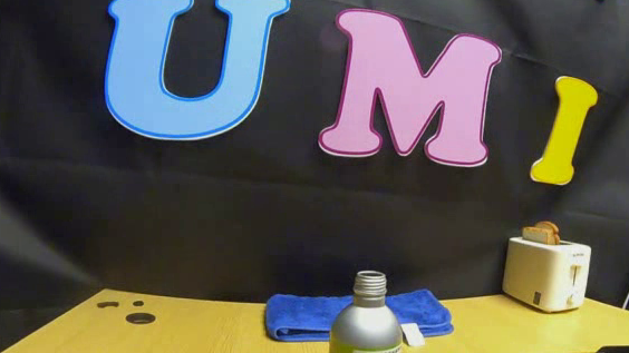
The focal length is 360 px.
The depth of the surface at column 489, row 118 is 0.64 m.
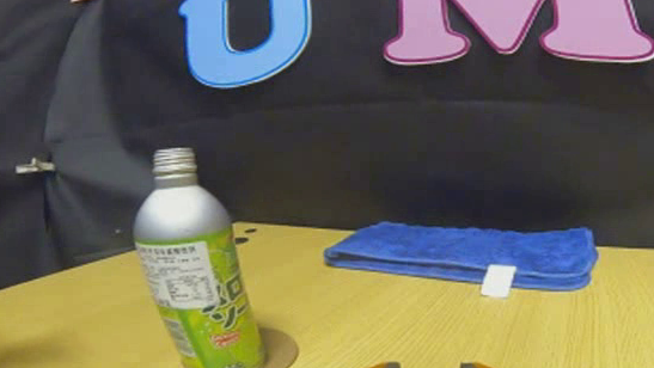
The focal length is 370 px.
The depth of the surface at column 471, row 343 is 0.24 m.
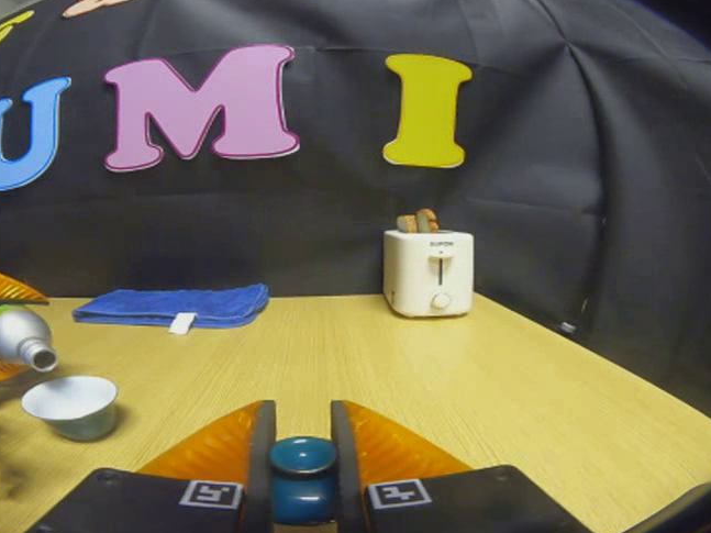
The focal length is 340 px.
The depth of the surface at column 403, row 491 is 0.06 m.
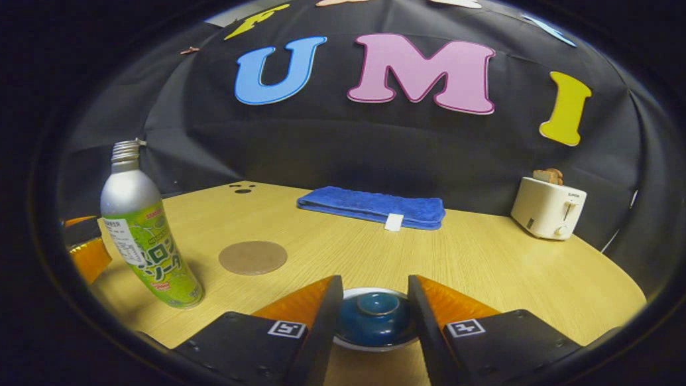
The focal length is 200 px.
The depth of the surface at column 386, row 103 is 0.43 m.
